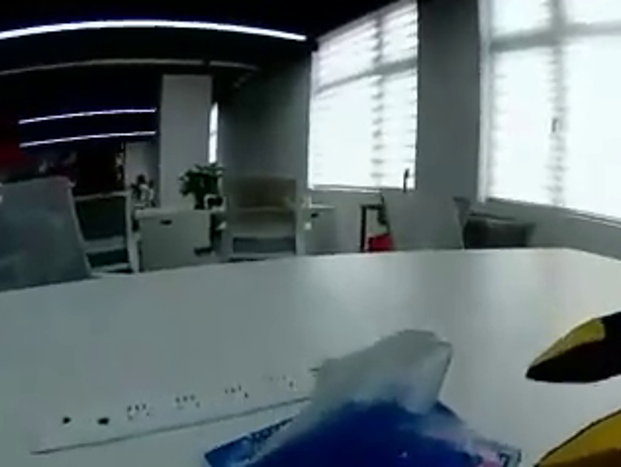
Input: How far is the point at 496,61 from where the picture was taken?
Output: 253 centimeters.
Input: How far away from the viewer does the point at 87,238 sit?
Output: 227 centimeters.
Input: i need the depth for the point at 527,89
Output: 232 centimeters.
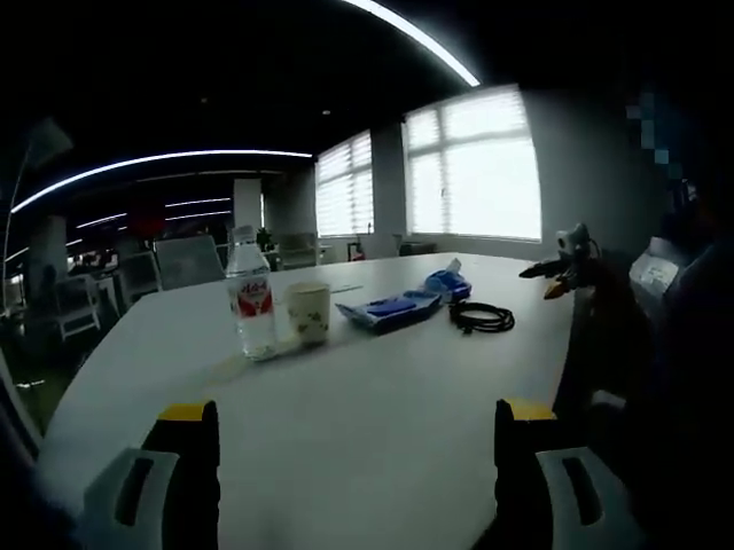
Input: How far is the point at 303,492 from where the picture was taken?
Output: 12 centimeters.
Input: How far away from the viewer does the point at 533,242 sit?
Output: 184 centimeters.
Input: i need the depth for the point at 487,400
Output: 20 centimeters.
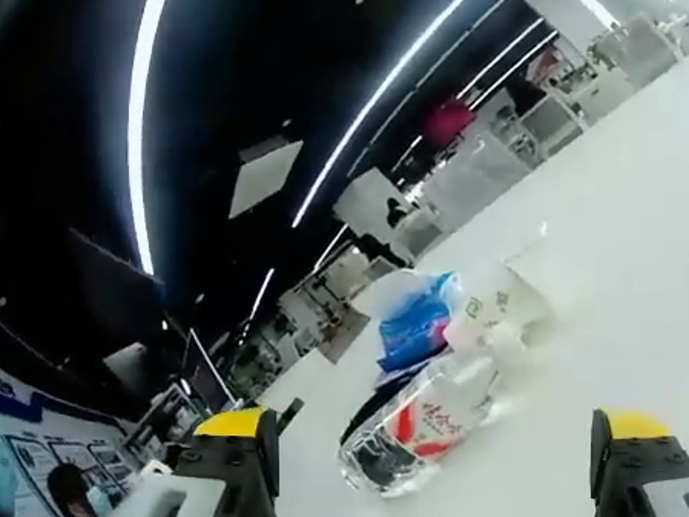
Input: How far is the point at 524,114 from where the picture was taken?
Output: 218 centimeters.
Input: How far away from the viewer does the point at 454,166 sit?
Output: 149 centimeters.
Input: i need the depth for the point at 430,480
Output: 20 centimeters.
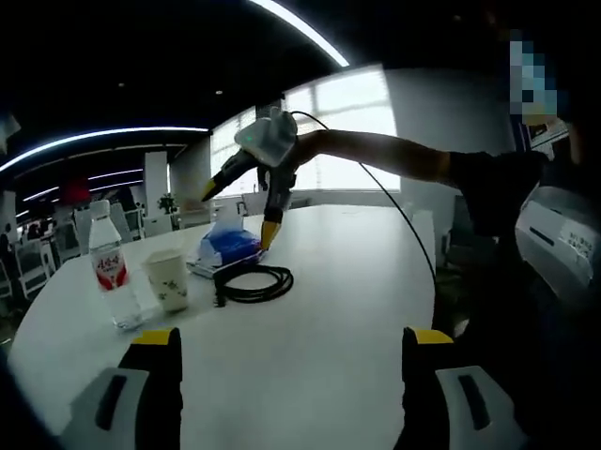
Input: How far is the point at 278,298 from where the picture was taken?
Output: 29 centimeters.
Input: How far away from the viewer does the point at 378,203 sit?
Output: 222 centimeters.
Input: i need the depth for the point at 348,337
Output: 19 centimeters.
